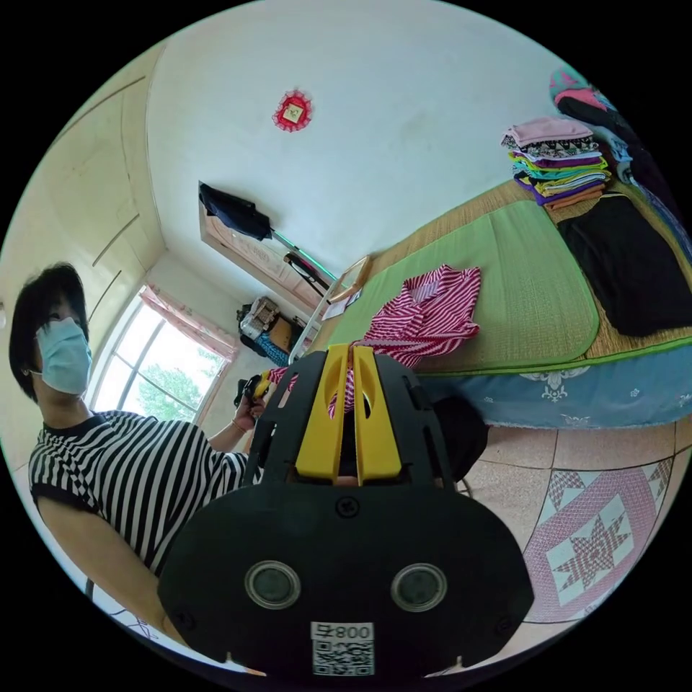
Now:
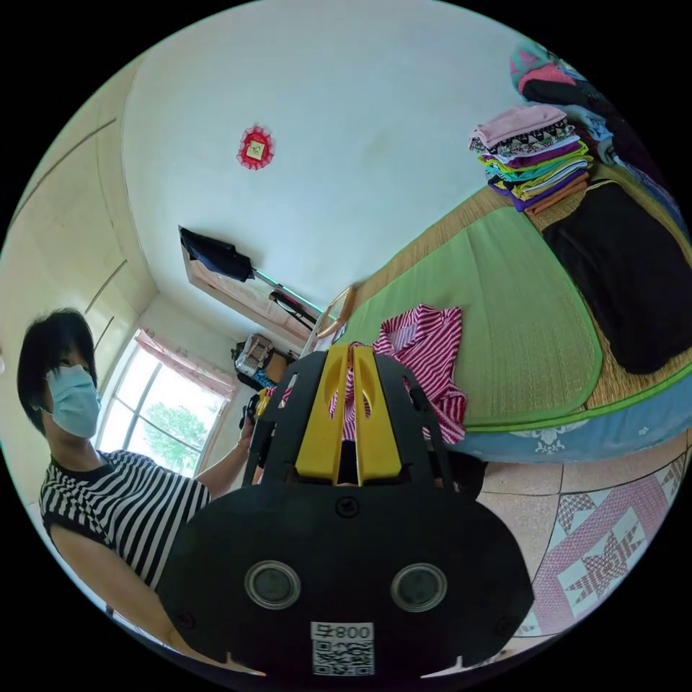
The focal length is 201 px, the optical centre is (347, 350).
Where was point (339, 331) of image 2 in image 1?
[353, 296]
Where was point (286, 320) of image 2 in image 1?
[297, 285]
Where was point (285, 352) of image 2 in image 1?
[291, 318]
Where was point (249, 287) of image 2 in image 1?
[263, 247]
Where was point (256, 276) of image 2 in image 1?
[274, 236]
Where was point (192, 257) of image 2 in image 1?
[209, 213]
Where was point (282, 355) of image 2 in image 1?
[288, 320]
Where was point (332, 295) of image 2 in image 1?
[348, 263]
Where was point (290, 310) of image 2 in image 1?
[303, 273]
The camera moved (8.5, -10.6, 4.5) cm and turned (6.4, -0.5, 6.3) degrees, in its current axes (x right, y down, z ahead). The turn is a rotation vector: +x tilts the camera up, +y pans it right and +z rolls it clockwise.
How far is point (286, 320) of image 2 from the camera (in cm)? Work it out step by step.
Match in image 1: (297, 285)
Lens distortion: small
Without the rotation = (297, 285) rotated by (-6.4, 0.5, -6.3) degrees = (295, 315)
Disparity in x = 295 - 286 = 9 px, too small to triangulate
Depth by eye ≈ 265.7 cm
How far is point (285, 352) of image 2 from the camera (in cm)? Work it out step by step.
Match in image 1: (291, 318)
Lens distortion: small
Without the rotation = (291, 318) rotated by (-6.4, 0.5, -6.3) degrees = (292, 347)
Disparity in x = 292 - 285 = 7 px, too small to triangulate
Depth by eye ≈ 340.5 cm
